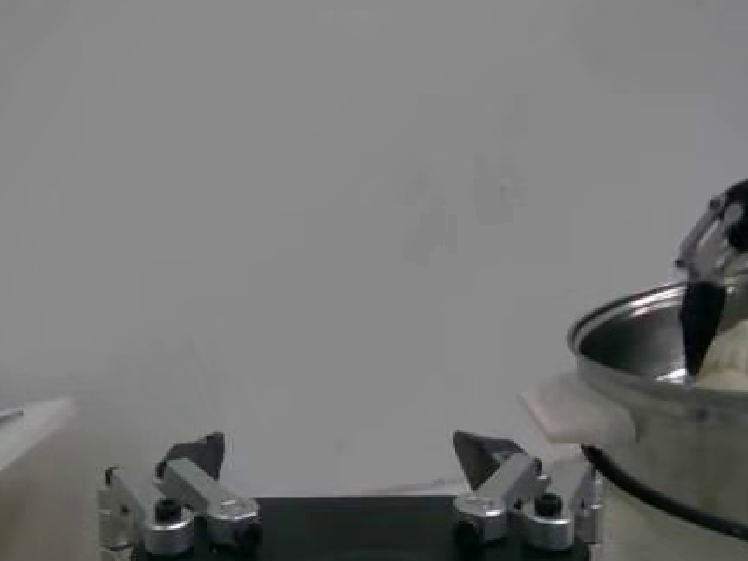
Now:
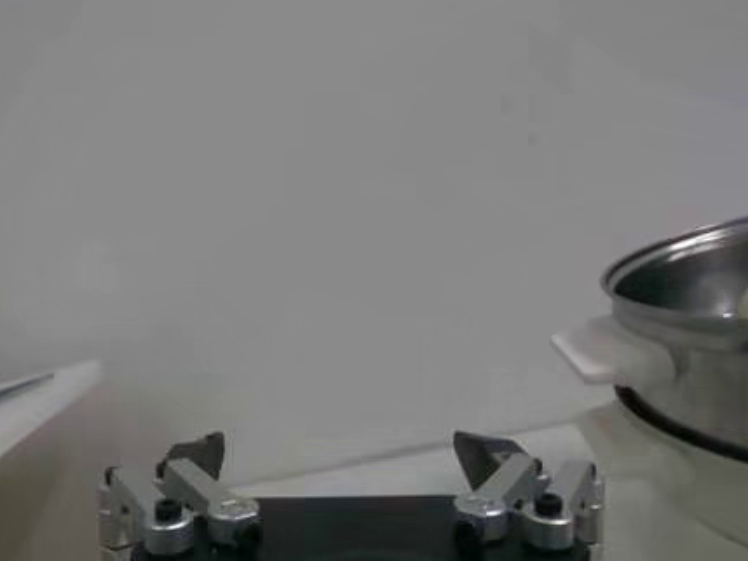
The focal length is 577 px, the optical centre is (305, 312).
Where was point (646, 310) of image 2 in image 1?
[608, 372]
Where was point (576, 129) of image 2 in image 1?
[546, 182]
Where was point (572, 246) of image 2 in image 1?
[542, 293]
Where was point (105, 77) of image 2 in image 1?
[87, 114]
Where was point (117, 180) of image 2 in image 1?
[96, 215]
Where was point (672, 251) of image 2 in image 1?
[635, 307]
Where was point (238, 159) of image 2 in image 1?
[217, 199]
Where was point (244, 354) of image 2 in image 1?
[219, 392]
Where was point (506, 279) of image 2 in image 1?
[478, 324]
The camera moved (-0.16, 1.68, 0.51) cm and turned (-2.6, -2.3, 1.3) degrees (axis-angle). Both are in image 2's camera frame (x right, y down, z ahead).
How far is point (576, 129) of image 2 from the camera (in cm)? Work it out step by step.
Same point in image 1: (546, 182)
Lens distortion: small
With the camera's turn undone = (546, 182) rotated by (2.6, 2.3, -1.3) degrees = (573, 146)
Disparity in y = 146 - 129 = 17 px
Pixels from centre = 146 - 312 = -166 px
Depth = (focal length * move down - pixels from centre * move ahead) / disparity = (577 * 1.68 - (-166) * 0.51) / 17 = (969.36 - (-84.66)) / 17 = 1054.02 / 17 = 62.0 cm
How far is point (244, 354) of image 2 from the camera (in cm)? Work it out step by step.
Same point in image 1: (219, 392)
Lens distortion: small
With the camera's turn undone = (219, 392) rotated by (2.6, 2.3, -1.3) degrees = (244, 367)
Disparity in y = 367 - 354 = 13 px
Pixels from centre = 367 - 312 = 55 px
Depth = (focal length * move down - pixels from centre * move ahead) / disparity = (577 * 1.68 - 55 * 0.51) / 13 = (969.36 - 28.05) / 13 = 941.31 / 13 = 72.4 cm
